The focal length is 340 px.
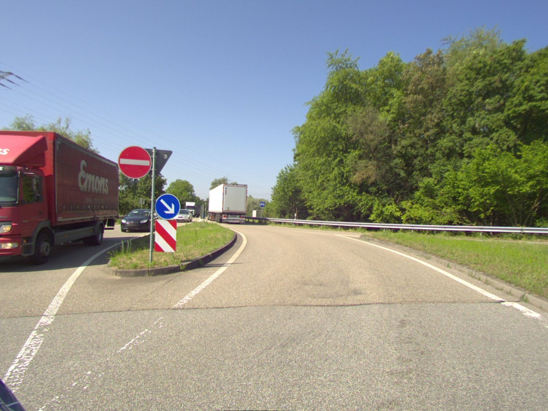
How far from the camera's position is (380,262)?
32.9ft

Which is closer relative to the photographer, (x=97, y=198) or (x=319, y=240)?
(x=97, y=198)

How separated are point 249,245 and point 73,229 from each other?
6.93 m

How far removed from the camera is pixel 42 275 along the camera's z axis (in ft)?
25.1

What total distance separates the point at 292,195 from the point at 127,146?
125ft

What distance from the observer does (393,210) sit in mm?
29687

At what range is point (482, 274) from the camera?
25.5 feet

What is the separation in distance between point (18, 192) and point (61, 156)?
164cm

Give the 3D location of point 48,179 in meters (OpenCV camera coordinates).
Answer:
(-6.48, -0.72, 9.50)

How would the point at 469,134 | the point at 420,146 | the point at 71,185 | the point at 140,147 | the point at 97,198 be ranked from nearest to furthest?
the point at 140,147 < the point at 71,185 < the point at 97,198 < the point at 469,134 < the point at 420,146

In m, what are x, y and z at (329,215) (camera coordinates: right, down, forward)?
(6.24, 1.07, 38.67)

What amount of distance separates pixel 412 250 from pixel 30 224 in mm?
11741

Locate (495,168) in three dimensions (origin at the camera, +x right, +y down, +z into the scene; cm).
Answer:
(1526, -247, 2443)

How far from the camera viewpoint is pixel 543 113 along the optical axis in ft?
101

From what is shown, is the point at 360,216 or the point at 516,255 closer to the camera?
the point at 516,255

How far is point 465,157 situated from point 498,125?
829 centimetres

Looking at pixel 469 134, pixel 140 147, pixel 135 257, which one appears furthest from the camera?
pixel 469 134

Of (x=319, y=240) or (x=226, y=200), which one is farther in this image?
(x=226, y=200)

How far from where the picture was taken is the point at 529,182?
2467 cm

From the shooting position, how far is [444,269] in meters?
9.06

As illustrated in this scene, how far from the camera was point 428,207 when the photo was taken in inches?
1430

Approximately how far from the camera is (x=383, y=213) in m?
29.4

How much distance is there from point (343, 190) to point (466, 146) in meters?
11.9
